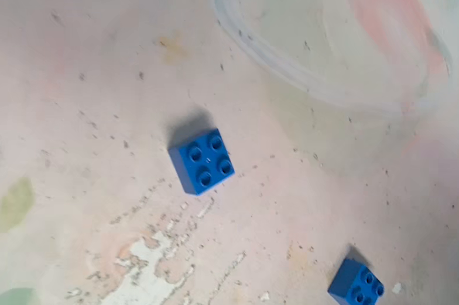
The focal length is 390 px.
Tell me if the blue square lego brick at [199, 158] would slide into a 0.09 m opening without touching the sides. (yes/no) yes
